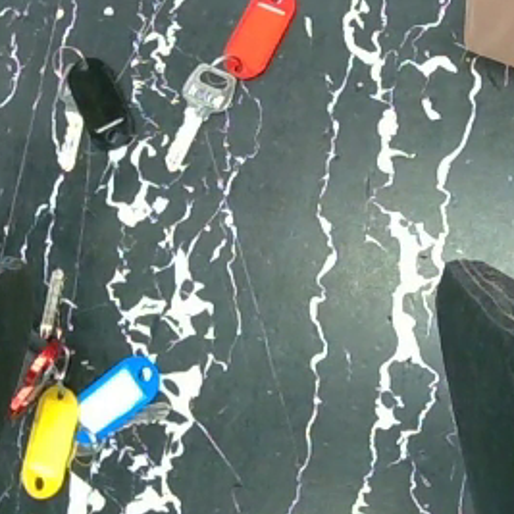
Q: To narrow the gap between the red-headed key at (262, 29) and the yellow-headed key at (49, 437) by nudging only the yellow-headed key at (49, 437), which side of the yellow-headed key at (49, 437) do you touch, right or left, in the camera's view?
A: left
Q: If something is placed just left of the red-headed key at (262, 29) in the picture, is it on the side of the red-headed key at (262, 29) that faces the black-headed key at (97, 102)?
A: yes
